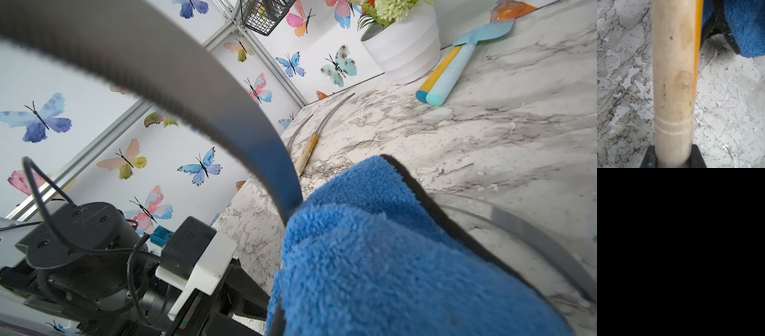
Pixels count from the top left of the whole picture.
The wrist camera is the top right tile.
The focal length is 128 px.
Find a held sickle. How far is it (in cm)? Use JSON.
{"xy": [673, 65], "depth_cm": 4.7}
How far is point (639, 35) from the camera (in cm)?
16.7
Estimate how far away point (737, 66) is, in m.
0.169
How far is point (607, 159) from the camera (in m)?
0.118
